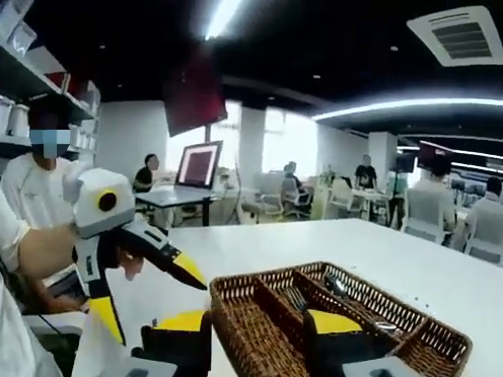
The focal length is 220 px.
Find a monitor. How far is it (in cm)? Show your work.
Pixel: (198, 162)
Edges: (193, 186), (204, 142)
Size in pixels = √((204 - 193)² + (186 - 142)²) = 45 px
Actual size ≈ 21.2 cm
Depth = focal length × actual size / size in pixels = 220 × 21.2 / 45 = 103.6 cm
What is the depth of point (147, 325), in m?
0.268
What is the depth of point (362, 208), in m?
3.475
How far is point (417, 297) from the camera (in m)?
0.351
